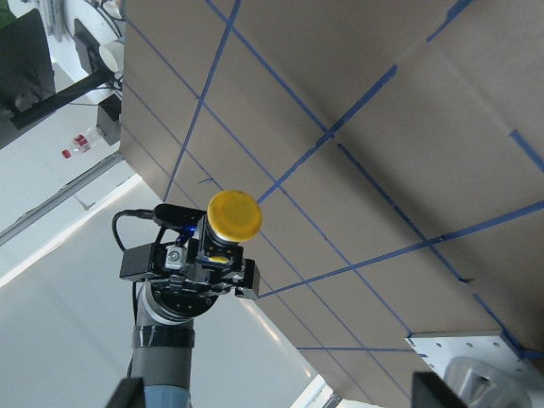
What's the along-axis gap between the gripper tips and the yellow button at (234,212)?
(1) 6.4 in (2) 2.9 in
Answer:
1
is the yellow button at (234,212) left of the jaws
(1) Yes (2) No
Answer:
1
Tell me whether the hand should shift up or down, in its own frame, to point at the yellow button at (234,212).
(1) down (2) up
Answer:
2
